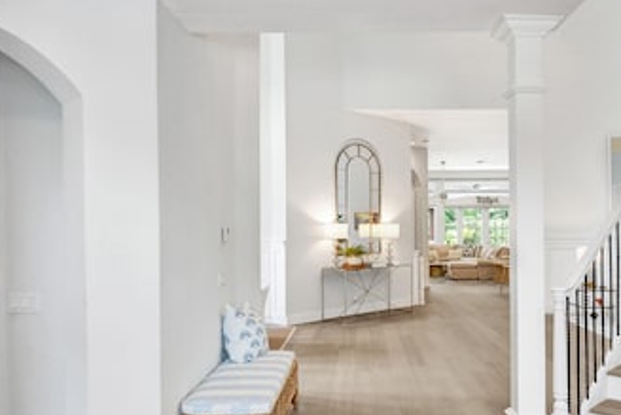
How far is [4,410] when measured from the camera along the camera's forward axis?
3.18 m

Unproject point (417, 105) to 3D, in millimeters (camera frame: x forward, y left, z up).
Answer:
(8312, -1539, 1451)

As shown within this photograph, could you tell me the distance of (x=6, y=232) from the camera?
3188 millimetres

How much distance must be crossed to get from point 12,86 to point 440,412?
3.42 metres

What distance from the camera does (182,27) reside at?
3.43 meters

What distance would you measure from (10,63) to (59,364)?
1560mm

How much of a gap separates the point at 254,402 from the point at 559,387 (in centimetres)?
164

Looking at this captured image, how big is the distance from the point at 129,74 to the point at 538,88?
218 centimetres

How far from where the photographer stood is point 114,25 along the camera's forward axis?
290 cm

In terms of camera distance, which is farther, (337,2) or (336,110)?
(336,110)

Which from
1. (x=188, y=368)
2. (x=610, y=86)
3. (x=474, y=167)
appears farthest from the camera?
(x=474, y=167)

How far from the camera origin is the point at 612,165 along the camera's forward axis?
7.83 m

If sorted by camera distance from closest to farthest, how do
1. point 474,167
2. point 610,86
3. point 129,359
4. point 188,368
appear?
point 129,359
point 188,368
point 610,86
point 474,167

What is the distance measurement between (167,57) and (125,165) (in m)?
0.64

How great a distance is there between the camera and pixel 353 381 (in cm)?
519

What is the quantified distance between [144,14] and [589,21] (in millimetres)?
7072

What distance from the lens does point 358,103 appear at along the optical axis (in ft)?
28.0

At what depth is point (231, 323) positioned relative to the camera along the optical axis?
4128 mm

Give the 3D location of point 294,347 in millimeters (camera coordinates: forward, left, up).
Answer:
(6637, 155, -1553)

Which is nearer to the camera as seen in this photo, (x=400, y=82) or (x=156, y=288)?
(x=156, y=288)

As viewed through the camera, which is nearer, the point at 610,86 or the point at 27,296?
the point at 27,296

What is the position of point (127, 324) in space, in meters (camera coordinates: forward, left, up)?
(2.92, 0.85, -0.56)

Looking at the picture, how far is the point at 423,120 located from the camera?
29.5ft
